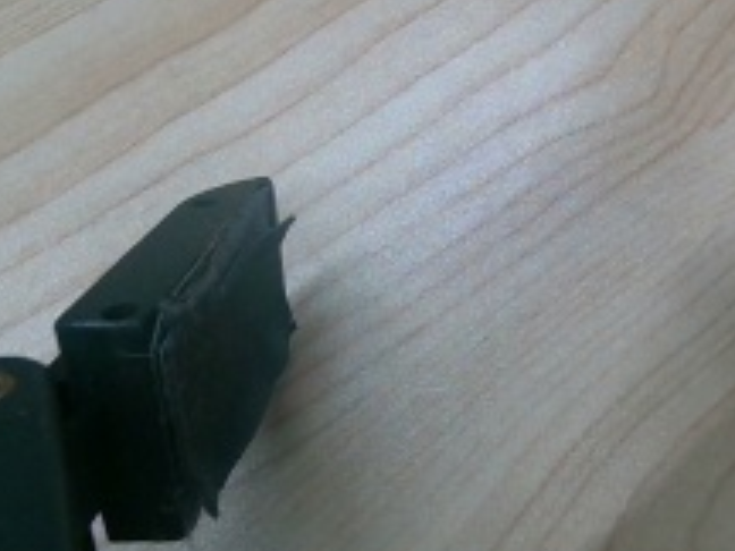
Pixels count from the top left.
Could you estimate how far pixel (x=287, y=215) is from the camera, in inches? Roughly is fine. 4
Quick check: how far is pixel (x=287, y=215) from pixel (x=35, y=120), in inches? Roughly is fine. 2
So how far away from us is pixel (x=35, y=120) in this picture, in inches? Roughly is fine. 5
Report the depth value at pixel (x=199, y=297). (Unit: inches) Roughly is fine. 3
